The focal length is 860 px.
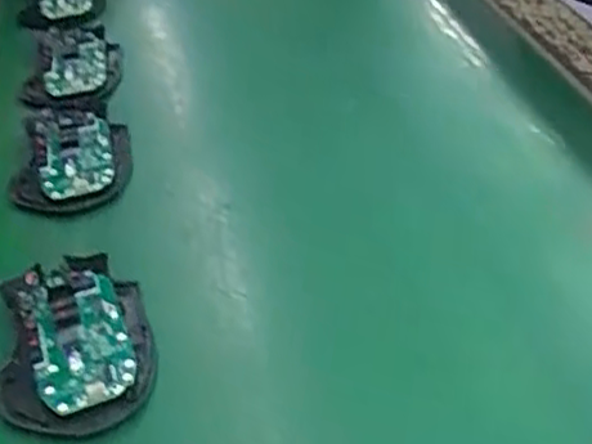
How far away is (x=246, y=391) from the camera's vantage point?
1656 millimetres

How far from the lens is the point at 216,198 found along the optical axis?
1.563m

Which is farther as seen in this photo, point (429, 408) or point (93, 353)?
point (429, 408)

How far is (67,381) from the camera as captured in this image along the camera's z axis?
401 mm

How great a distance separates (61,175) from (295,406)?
1109 millimetres

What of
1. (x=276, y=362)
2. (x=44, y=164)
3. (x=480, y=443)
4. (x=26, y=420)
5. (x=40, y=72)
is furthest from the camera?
(x=276, y=362)

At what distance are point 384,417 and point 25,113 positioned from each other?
0.984 meters

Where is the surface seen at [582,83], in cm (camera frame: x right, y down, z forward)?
(20.9, -10.1, 63.3)

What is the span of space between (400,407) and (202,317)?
0.448 m

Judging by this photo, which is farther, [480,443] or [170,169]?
[170,169]

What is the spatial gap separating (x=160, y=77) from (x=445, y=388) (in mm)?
773

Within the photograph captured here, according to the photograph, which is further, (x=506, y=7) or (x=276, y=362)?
(x=276, y=362)

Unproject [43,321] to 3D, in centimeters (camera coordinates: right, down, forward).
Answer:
(-13.0, 5.1, 43.8)

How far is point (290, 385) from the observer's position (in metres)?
1.597

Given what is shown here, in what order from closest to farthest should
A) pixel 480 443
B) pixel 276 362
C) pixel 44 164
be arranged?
pixel 44 164
pixel 480 443
pixel 276 362

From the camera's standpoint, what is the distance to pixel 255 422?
5.397 ft

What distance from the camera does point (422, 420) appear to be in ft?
4.601

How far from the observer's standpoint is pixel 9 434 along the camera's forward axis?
15.33 inches

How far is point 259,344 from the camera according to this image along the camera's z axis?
63.53 inches

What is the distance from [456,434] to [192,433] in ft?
2.070

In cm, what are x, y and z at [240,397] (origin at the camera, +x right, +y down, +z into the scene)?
(-10.9, 34.1, 166.2)

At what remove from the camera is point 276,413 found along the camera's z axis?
1627mm

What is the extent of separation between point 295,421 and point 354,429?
14.1 cm
